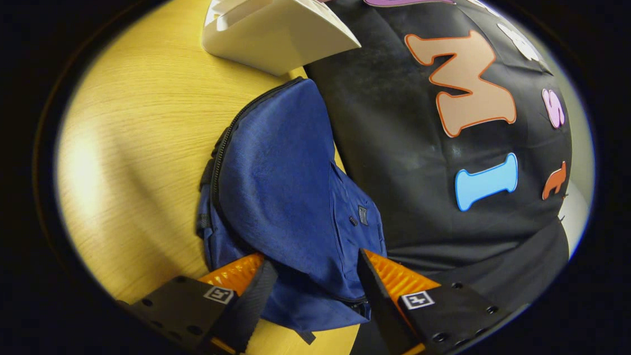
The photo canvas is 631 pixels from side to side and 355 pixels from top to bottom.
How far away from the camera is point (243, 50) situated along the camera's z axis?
0.614 feet

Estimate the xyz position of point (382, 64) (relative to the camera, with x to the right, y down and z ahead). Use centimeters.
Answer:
(19.1, -37.9, 40.3)

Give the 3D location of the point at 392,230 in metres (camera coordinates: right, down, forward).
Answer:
(0.297, 0.235, 0.625)

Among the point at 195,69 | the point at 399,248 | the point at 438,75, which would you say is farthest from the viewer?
the point at 399,248

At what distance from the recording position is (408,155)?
1.626 ft

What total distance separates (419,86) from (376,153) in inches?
10.99

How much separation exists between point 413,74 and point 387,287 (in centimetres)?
56.2

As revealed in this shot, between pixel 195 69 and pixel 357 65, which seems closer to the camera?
pixel 195 69

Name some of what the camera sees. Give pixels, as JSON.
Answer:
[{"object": "tabletop", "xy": [136, 137]}, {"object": "bag", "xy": [287, 193]}, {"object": "shelf", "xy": [273, 25]}]

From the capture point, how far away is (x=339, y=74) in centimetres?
47.2

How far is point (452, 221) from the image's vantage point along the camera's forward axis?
0.507 metres

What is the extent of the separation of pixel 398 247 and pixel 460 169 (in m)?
0.437

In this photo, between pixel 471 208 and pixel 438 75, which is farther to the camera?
pixel 471 208

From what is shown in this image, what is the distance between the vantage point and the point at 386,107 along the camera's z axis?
18.22 inches

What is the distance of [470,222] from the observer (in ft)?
1.552

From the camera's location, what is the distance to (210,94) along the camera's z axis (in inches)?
6.54

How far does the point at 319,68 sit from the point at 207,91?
18.10 inches

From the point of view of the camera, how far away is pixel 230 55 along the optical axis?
18.7 cm
